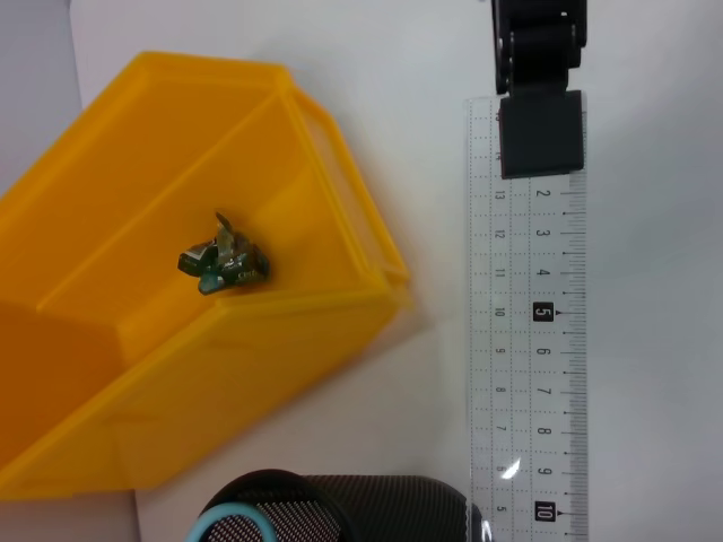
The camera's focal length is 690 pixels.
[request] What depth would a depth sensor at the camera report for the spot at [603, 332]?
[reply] Approx. 286 millimetres.
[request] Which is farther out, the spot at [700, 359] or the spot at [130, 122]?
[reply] The spot at [130, 122].
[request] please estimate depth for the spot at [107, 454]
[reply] Approx. 319 millimetres.
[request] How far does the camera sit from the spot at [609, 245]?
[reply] Approx. 293 millimetres.
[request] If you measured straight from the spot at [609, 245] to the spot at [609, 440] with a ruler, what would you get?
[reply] Approx. 81 millimetres.
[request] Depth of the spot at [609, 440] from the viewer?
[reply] Approx. 275 millimetres.
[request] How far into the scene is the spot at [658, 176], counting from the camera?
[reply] Approx. 289 millimetres.
